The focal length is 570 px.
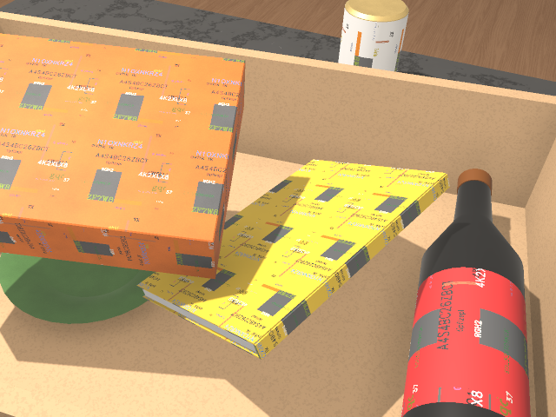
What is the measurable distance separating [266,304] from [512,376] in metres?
0.156

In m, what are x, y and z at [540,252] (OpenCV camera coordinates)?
(0.219, 0.037, 0.492)

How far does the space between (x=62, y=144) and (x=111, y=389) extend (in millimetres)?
180

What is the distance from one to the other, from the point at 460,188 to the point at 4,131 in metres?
0.384

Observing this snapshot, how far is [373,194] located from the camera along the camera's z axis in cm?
44.6

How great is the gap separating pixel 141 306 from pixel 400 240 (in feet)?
0.796

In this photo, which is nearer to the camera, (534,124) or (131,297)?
(131,297)

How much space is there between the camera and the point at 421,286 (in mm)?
437

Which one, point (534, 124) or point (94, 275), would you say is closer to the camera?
point (94, 275)

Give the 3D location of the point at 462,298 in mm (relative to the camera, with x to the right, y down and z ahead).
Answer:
(125, 61, 396)

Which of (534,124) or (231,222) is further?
(534,124)

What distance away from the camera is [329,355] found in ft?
1.456

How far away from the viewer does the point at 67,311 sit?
449 mm

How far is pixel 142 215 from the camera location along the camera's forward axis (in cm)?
36.6

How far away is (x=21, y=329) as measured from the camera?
44.8 centimetres

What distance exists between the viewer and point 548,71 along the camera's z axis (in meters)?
2.489

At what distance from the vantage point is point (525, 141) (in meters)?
0.534
